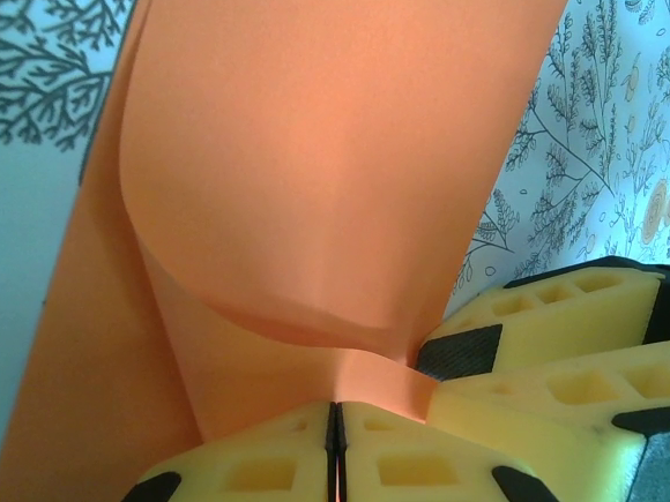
**Question:** Quick check: how far is the sheet at (336,151) from point (466,210)?
**Answer:** 0.051 meters.

**Question:** How far back from the lens is the floral tabletop at (24,117)?
**Answer:** 0.052 meters.

**Question:** Of the two, the sheet at (336,151) and point (654,270), which one is farther back?
**Answer:** Point (654,270).

**Question:** Which of point (384,254) or point (585,436) is the shorter distance from the camera?
**Answer:** Point (585,436).

**Question:** the depth at point (275,401)?
**Answer:** 0.088 meters.

**Question:** So how far away from us is point (263,182) in this picture?
**Answer:** 0.077 meters.

